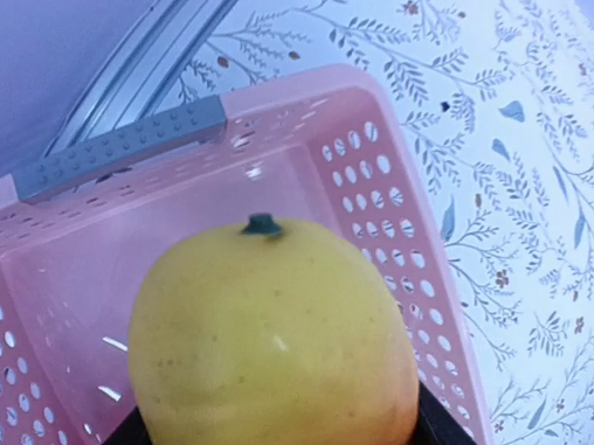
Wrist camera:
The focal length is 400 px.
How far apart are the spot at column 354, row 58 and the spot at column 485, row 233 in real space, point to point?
15.5 centimetres
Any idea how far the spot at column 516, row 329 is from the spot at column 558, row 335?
6.3 centimetres
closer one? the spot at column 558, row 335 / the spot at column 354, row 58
the spot at column 354, row 58
